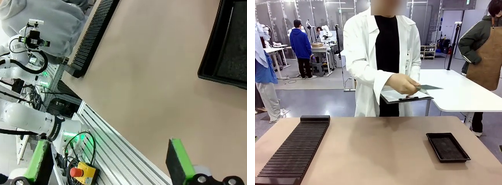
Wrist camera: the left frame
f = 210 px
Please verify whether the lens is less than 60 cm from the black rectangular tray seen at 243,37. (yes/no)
yes

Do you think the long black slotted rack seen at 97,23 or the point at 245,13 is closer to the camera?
the point at 245,13

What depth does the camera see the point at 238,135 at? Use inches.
10.9 in

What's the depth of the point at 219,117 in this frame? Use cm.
31.6 cm

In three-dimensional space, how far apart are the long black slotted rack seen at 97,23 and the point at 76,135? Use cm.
53.5 cm

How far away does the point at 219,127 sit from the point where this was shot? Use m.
0.308 m

